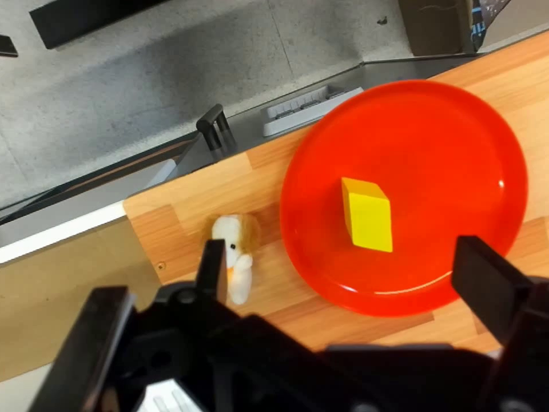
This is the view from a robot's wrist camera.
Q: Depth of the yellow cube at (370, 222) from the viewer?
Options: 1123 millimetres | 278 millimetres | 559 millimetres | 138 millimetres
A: 278 millimetres
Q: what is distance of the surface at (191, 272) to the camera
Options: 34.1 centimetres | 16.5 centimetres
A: 34.1 centimetres
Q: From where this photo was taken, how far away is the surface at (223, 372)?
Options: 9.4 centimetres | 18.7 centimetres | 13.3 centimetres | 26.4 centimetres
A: 9.4 centimetres
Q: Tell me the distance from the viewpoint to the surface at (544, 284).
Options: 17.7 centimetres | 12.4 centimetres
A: 12.4 centimetres
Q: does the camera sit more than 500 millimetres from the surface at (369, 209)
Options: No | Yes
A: No
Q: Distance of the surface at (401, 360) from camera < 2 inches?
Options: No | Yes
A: No
